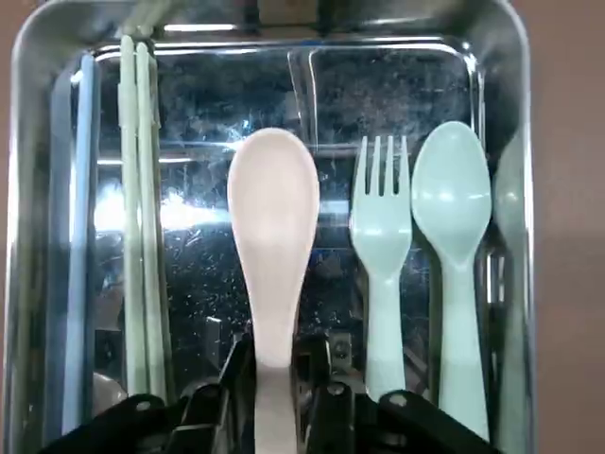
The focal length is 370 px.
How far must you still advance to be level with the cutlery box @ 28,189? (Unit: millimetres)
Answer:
6 millimetres
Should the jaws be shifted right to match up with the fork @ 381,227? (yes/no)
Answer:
Yes
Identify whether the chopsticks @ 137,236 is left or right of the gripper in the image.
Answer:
Left
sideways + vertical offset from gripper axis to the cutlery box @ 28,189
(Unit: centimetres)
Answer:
Left by 10.8 centimetres and up by 7.1 centimetres
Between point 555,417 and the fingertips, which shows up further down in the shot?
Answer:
Point 555,417
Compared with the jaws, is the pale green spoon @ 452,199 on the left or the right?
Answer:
Right
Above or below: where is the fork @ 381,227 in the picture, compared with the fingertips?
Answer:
Above
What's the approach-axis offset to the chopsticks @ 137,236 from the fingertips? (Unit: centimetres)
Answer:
1.3 centimetres
